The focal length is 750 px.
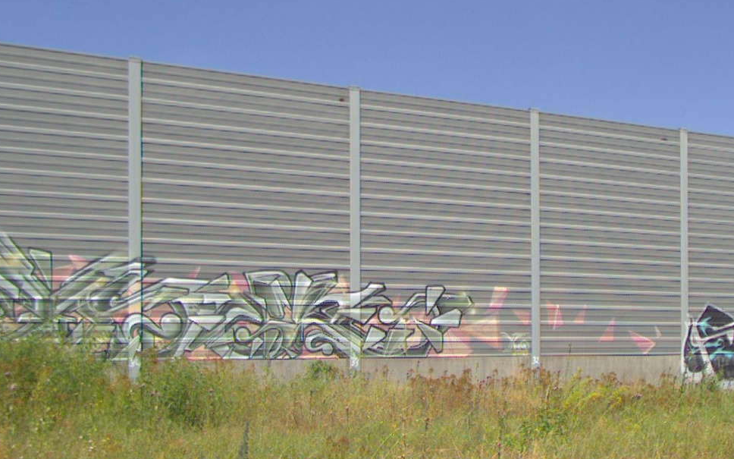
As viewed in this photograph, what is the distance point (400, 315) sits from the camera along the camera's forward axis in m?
14.5

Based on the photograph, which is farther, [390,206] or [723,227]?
[723,227]

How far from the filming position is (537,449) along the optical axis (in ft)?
26.3

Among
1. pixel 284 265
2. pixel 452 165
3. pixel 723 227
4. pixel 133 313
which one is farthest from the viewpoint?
pixel 723 227

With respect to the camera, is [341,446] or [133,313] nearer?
[341,446]

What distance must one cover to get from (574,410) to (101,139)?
882 centimetres

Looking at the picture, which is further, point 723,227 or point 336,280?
point 723,227

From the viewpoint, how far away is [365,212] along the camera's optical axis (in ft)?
47.7

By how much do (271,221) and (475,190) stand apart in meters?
4.27

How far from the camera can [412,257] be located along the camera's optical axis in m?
14.8

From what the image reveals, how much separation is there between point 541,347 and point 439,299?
8.53 ft

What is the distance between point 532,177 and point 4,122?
389 inches

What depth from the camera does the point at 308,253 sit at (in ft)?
46.1

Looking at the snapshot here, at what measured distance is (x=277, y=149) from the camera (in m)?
14.1

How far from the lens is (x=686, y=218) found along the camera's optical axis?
17.2m

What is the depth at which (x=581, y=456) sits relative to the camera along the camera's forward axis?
745 centimetres

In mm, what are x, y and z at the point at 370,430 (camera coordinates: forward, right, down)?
(8529, 37, 2247)

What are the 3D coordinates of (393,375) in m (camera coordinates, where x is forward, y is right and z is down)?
(12.82, 0.47, 2.44)

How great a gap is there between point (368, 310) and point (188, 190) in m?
3.91

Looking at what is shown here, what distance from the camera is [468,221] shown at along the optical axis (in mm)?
15284

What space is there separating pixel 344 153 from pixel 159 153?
3379mm

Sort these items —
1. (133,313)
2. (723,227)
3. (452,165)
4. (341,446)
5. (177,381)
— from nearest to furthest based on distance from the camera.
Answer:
(341,446) < (177,381) < (133,313) < (452,165) < (723,227)

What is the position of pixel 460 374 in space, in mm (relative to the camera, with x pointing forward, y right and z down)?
(12072, 1547, 2289)
